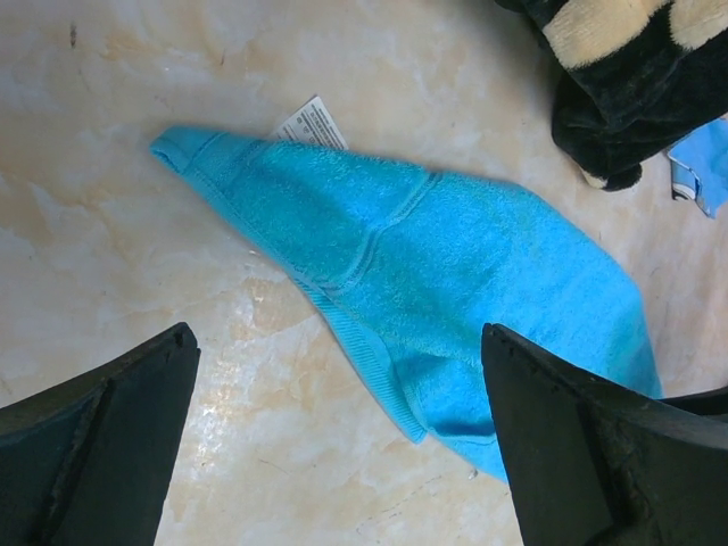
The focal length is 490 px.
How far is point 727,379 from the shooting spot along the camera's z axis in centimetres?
59.7

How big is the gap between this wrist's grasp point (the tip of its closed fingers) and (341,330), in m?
0.102

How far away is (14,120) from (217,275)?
9.4 cm

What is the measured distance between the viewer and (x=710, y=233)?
1.683ft

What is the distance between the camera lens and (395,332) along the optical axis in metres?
0.242

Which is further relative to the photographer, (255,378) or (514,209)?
(514,209)

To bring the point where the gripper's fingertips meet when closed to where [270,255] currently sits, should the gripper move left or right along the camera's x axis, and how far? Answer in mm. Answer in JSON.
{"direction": "left", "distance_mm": 33}

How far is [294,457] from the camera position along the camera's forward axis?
253mm

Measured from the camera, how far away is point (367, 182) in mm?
234

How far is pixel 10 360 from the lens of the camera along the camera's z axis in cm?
17.3

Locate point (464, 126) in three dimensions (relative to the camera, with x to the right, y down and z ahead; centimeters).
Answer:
(5.8, -8.5, 29.0)

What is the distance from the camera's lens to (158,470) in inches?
4.50

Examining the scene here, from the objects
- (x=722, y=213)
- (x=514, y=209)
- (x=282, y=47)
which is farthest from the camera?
(x=722, y=213)

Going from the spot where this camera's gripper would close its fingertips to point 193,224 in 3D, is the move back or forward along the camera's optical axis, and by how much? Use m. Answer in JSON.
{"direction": "forward", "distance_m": 0.057}

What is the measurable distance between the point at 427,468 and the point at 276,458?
0.111 meters

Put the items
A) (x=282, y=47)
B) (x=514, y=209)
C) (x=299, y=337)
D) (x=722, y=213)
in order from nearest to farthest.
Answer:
1. (x=282, y=47)
2. (x=299, y=337)
3. (x=514, y=209)
4. (x=722, y=213)

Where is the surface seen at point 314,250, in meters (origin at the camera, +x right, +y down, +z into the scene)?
(-0.022, -0.010, 0.211)

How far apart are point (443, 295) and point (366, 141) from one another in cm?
9.1

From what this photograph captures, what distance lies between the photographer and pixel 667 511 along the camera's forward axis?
68mm

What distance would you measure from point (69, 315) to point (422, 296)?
161 mm

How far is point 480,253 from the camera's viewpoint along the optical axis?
283 millimetres

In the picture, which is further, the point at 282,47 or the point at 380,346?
the point at 380,346

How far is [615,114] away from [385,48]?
128mm

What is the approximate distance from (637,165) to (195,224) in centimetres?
31.1

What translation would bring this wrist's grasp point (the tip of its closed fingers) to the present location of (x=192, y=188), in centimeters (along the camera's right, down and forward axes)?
(-6.4, -5.5, 5.4)

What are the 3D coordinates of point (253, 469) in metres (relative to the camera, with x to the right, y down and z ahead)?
(-0.055, 0.097, 0.239)

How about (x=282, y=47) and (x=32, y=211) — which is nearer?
(x=32, y=211)
